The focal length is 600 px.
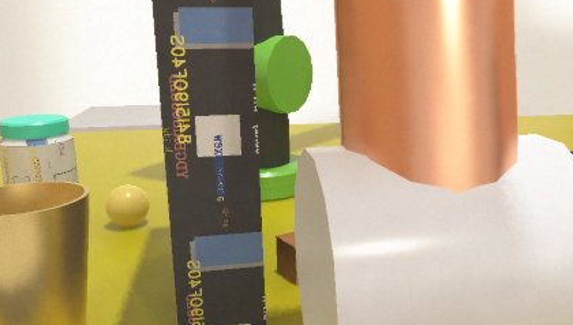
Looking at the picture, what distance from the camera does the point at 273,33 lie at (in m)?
0.70

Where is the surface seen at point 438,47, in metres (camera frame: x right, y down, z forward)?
(0.054, -0.041, 0.208)

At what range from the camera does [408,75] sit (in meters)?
0.21

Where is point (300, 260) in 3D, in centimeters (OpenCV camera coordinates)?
(0.7, 4.4, 27.5)

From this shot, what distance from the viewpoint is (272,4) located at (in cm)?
69.7

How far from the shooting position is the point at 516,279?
0.20m

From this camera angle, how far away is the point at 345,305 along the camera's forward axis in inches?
7.76

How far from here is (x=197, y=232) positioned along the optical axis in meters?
0.39

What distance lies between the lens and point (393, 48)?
0.21 meters

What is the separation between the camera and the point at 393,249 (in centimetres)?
20.0

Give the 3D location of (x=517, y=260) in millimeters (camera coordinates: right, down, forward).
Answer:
(81, 34, 205)

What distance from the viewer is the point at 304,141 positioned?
3.492 feet
